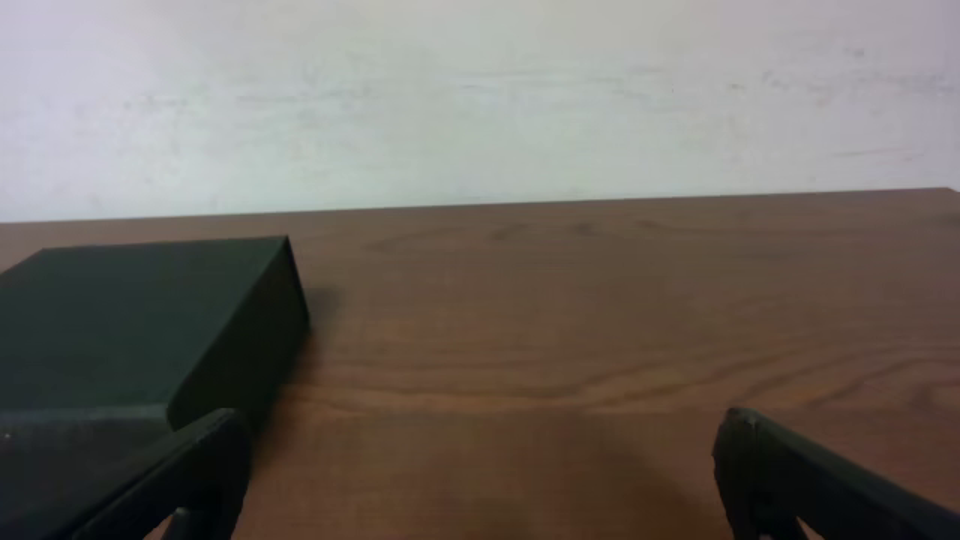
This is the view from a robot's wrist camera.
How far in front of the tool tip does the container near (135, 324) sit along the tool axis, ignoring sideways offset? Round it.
That'd be 0.18 m.
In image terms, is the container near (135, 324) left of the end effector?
yes
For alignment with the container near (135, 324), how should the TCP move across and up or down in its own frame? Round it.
Move 0.21 m to the left and 0.08 m down.
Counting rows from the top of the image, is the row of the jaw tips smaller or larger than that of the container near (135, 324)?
The row number is larger for the jaw tips.
